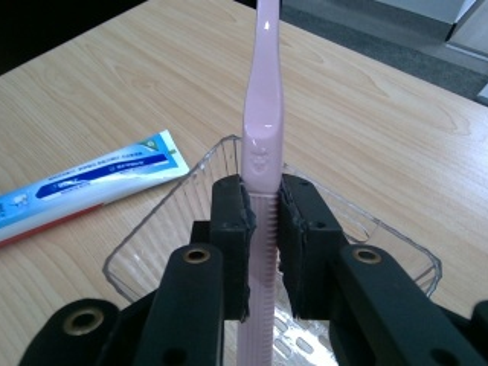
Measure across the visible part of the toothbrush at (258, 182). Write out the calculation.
True span ≈ 1.0 cm
Edge pixels: (244, 182), (279, 183)
Span in pixels = √((279 − 244)² + (183 − 182)²) = 35 px
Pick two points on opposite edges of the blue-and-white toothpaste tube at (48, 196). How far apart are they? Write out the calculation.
True span ≈ 3.7 cm
Edge pixels: (42, 180), (59, 223)
Span in pixels = √((59 − 42)² + (223 − 180)²) = 46 px
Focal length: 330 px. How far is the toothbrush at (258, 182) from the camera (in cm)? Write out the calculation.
Depth = focal length × true span / span in pixels = 330 × 1.0 / 35 = 9.4 cm
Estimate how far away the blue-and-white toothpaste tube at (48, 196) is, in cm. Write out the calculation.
Depth = focal length × true span / span in pixels = 330 × 3.7 / 46 = 26.5 cm
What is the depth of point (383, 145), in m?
0.306
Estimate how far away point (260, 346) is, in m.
0.109
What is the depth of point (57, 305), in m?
0.242
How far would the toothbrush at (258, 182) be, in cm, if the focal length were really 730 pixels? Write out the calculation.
Depth = focal length × true span / span in pixels = 730 × 1.0 / 35 = 20.9 cm
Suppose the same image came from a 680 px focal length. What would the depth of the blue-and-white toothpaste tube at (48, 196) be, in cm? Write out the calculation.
Depth = focal length × true span / span in pixels = 680 × 3.7 / 46 = 54.7 cm
